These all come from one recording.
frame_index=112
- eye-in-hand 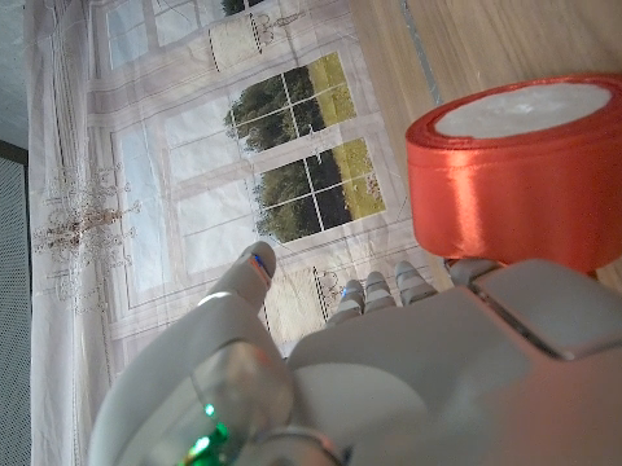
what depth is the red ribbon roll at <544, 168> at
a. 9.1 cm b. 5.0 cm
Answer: a. 9.1 cm
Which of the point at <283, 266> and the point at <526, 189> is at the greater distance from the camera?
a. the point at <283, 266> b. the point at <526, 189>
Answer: a. the point at <283, 266>
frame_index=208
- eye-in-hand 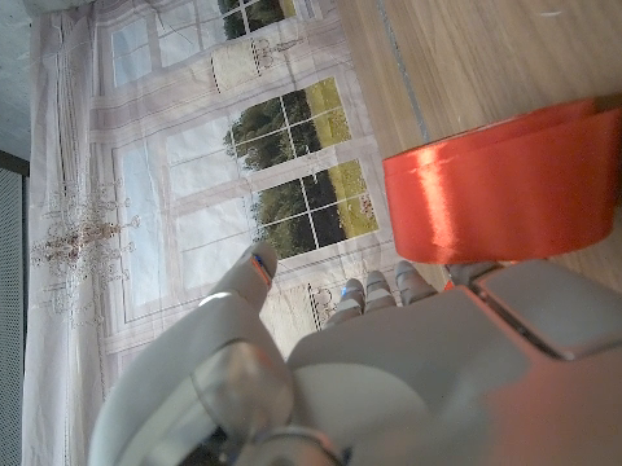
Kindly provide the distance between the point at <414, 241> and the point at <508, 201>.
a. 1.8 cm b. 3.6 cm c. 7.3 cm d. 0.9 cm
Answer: b. 3.6 cm
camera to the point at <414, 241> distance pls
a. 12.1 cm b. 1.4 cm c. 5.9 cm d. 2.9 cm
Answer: a. 12.1 cm
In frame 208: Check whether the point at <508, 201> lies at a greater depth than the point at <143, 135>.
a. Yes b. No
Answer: b. No
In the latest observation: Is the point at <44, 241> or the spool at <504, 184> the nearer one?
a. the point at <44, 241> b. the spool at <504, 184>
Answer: b. the spool at <504, 184>
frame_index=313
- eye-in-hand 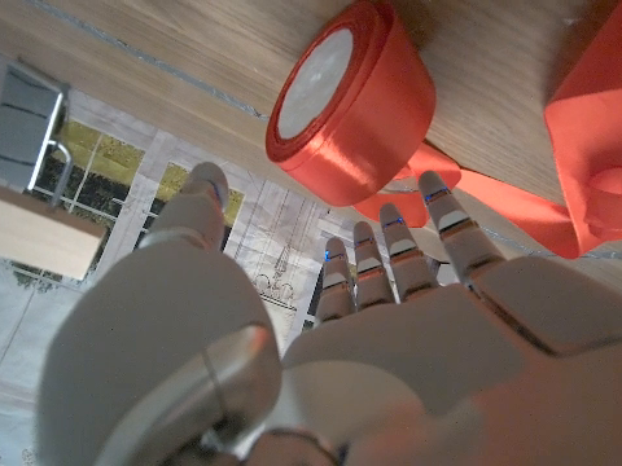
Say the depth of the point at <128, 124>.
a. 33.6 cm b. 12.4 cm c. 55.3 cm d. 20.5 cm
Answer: c. 55.3 cm
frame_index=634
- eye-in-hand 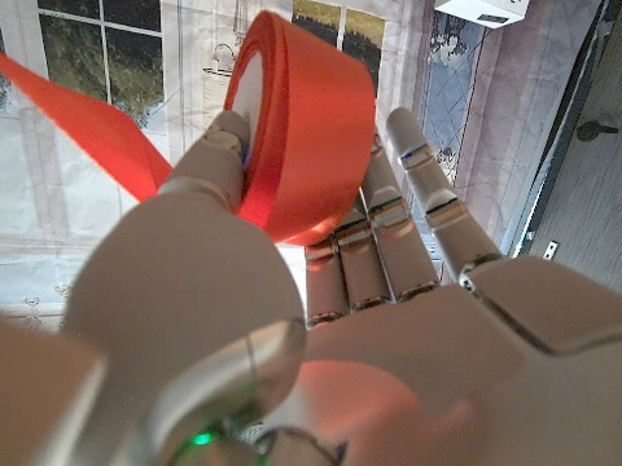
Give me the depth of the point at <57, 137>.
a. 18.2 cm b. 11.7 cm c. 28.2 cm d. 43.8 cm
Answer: d. 43.8 cm
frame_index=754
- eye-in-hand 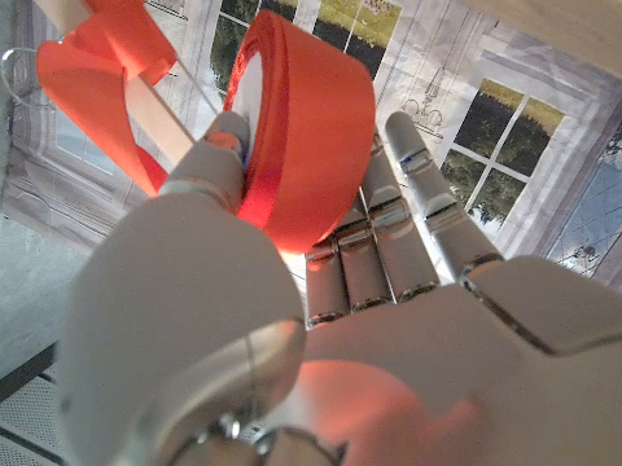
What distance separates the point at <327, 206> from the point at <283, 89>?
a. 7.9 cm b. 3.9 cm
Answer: b. 3.9 cm
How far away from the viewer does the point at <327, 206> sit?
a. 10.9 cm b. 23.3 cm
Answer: a. 10.9 cm
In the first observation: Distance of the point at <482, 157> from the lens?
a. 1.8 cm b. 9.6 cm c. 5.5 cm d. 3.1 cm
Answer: b. 9.6 cm
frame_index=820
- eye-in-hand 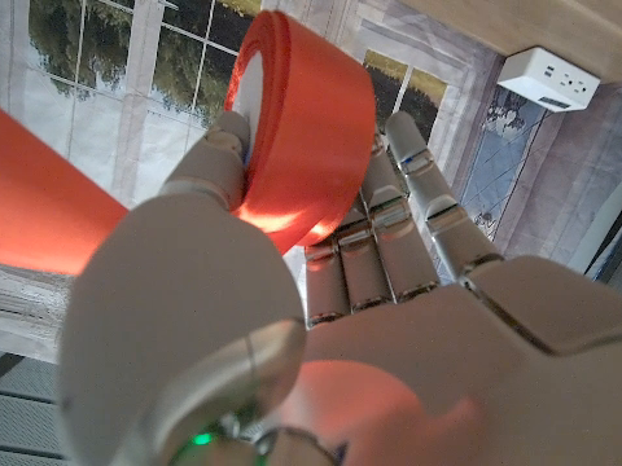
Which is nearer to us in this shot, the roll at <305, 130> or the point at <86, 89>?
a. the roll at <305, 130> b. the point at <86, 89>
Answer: a. the roll at <305, 130>
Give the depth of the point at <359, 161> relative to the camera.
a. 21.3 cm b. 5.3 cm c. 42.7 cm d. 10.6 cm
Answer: d. 10.6 cm
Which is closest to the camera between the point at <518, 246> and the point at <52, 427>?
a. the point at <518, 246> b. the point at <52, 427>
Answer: a. the point at <518, 246>
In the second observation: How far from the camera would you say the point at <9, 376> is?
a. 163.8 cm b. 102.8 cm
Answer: b. 102.8 cm
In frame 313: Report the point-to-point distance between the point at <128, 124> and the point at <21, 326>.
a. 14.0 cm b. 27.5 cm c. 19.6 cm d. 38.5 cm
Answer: d. 38.5 cm
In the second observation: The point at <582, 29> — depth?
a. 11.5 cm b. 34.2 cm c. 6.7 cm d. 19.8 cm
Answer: a. 11.5 cm
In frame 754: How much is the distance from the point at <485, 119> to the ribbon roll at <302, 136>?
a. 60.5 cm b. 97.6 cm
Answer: a. 60.5 cm
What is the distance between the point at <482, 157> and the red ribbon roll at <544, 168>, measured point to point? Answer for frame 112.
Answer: 1.8 cm.
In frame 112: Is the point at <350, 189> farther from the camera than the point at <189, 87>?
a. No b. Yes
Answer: a. No
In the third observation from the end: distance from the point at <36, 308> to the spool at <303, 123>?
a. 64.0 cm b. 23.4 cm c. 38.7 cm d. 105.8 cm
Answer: a. 64.0 cm
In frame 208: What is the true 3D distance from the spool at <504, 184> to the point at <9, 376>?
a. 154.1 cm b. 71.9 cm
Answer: a. 154.1 cm
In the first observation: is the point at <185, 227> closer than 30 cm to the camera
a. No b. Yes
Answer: a. No
